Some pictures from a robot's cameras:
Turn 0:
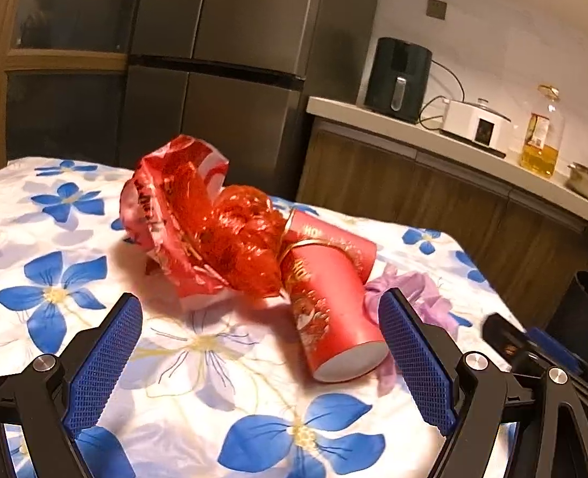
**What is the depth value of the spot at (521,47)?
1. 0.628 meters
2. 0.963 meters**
2

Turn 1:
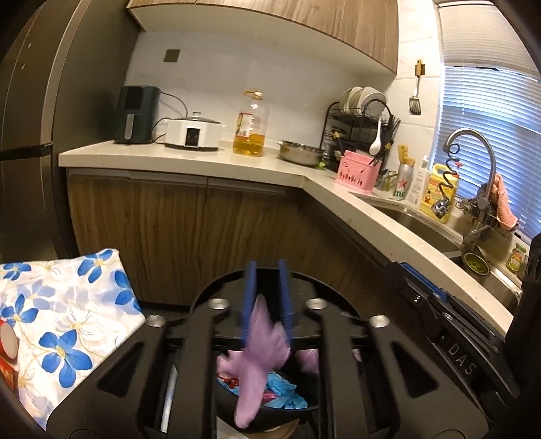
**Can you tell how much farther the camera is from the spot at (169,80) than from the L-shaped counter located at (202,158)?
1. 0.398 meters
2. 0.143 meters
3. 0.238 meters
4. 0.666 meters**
3

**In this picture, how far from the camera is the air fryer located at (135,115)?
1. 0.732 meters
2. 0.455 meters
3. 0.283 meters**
1

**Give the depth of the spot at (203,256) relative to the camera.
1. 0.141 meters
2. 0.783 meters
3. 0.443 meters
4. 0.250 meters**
2

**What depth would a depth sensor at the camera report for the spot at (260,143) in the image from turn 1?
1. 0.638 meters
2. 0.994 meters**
2

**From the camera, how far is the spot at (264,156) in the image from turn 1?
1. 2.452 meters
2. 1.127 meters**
2

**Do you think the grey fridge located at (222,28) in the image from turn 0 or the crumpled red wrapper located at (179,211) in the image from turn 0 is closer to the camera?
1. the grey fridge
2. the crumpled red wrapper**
2

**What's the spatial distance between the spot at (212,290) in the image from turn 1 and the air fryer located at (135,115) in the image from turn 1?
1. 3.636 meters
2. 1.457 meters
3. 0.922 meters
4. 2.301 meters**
3

